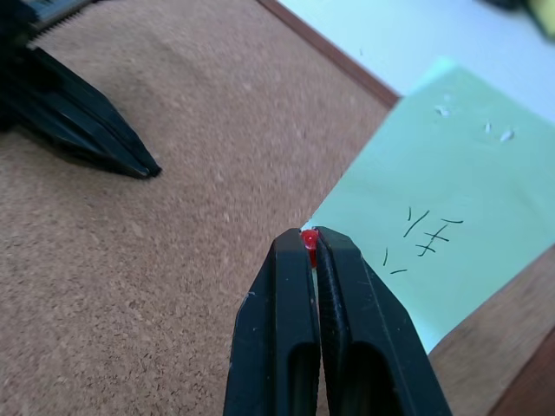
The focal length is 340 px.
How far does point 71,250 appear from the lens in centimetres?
14.3

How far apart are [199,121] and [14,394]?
0.496 ft

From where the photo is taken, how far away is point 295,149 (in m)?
0.20

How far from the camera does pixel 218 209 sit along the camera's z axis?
16.8 cm

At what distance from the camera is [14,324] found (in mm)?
123

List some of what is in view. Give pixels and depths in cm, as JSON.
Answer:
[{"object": "green note", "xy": [442, 208], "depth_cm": 10.9}, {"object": "red pushpin", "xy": [310, 237], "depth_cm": 9.3}]

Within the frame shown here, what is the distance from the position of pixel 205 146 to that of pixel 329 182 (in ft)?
0.23

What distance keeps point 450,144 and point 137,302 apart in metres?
0.13

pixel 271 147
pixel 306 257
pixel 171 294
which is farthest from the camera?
pixel 271 147

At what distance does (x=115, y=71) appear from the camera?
0.715 feet

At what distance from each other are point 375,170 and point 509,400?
0.353 feet

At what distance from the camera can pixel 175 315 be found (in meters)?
0.13

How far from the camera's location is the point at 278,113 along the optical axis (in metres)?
0.22

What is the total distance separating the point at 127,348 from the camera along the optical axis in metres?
0.12

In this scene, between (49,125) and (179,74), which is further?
(179,74)

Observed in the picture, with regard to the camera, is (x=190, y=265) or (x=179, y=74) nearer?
(x=190, y=265)

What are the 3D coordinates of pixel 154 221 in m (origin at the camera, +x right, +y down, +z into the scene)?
(-0.055, 0.006, 0.158)

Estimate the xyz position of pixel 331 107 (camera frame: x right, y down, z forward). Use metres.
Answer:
(0.040, -0.069, 0.232)
